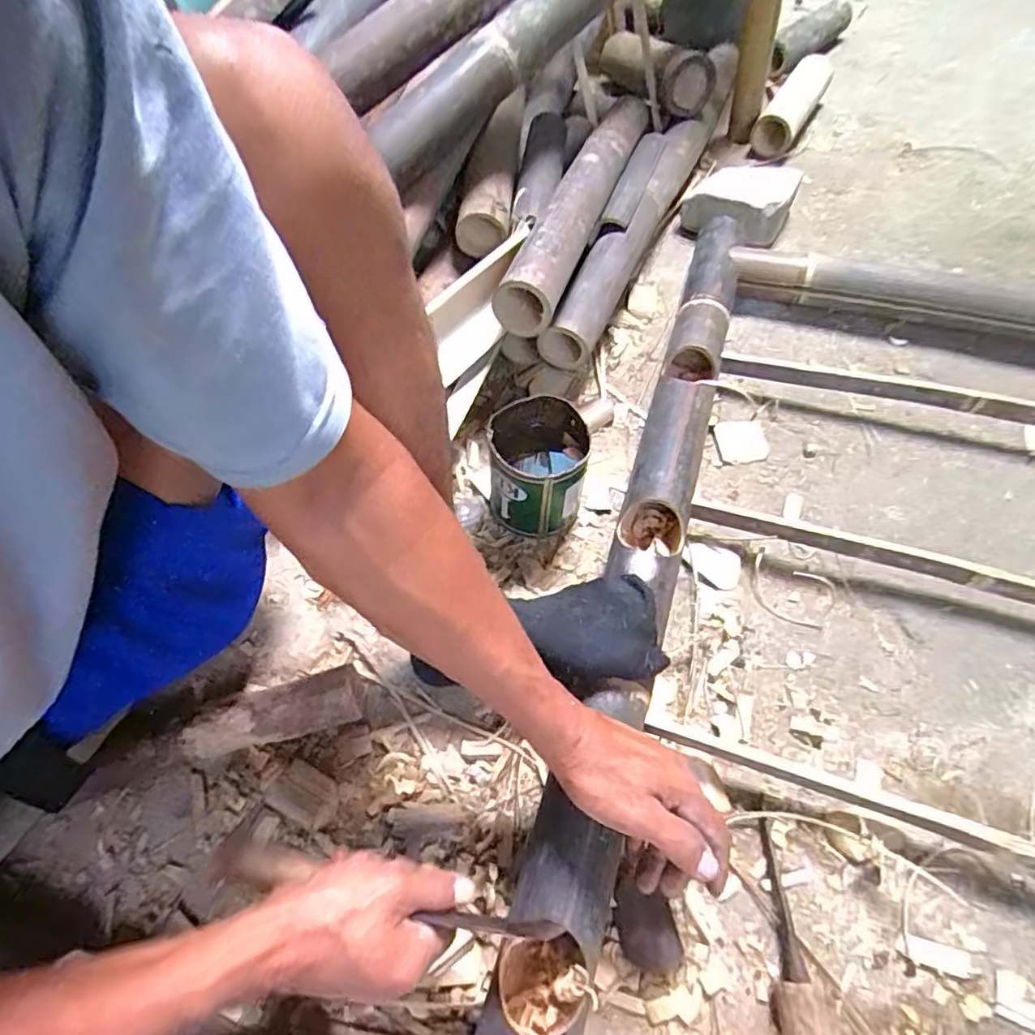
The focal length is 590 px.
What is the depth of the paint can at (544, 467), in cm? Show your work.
Edges: (537, 396), (537, 539)
True span ≈ 15.1 cm
Span in the image = 539 - 396 = 143 px
Depth = focal length × true span / span in the image = 590 × 15.1 / 143 = 62.3 cm
